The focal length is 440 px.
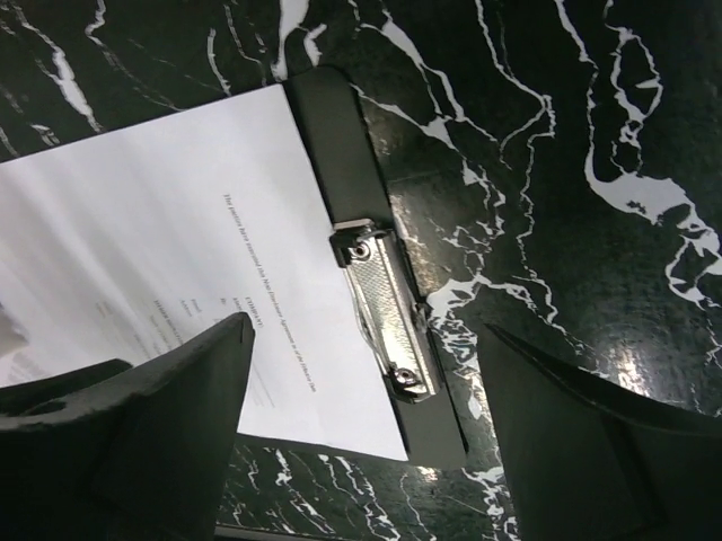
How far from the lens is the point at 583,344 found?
18.1cm

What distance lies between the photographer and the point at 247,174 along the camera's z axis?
0.19 m

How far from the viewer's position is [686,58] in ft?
0.40

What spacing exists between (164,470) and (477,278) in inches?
5.56

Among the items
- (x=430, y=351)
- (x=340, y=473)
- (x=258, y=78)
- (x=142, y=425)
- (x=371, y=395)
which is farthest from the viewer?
(x=340, y=473)

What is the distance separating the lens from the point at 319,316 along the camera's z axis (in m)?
0.22

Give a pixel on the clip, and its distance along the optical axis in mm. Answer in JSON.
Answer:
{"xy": [384, 310], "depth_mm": 206}

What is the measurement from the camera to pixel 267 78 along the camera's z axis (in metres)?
0.17

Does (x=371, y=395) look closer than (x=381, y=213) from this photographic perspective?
No

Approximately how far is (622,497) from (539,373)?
4.4 cm

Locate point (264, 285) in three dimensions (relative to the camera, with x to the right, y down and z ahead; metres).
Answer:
(-0.051, 0.005, 0.225)

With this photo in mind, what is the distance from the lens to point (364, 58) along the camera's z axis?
150mm

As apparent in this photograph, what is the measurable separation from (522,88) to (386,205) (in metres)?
0.07

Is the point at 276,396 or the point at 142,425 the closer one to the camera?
the point at 142,425

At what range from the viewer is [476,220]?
0.17 meters

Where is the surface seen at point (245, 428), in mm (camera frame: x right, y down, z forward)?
(-29, 38, 108)

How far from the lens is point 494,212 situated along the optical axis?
0.537ft

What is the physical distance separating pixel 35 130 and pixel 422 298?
8.35 inches
